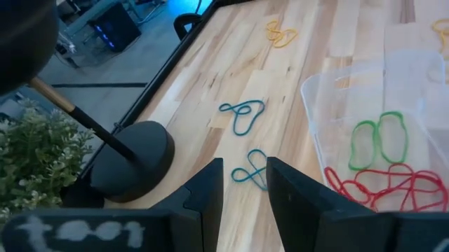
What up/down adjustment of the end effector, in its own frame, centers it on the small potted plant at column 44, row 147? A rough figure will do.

0.06 m down.

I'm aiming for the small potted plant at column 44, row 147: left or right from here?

Left.

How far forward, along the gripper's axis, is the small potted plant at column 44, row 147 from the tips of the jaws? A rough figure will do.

Approximately 0.15 m.

